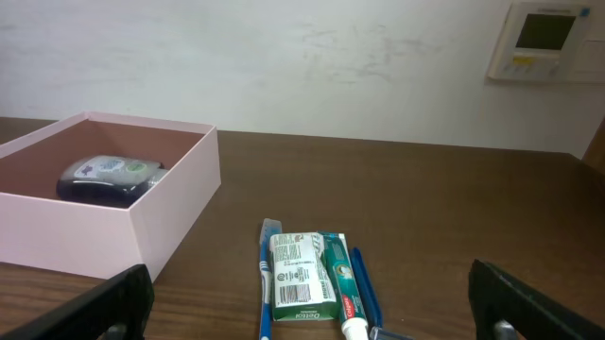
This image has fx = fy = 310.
### What are the camera-frame x, y, z coordinates of the wall thermostat, in meters? The axes are x right, y down, z forward.
(0.437, -0.206, 0.537)

### With the camera at the origin and axes x right, y down, z forward, what are the coordinates of the green packet in meters?
(0.003, 0.106, 0.253)

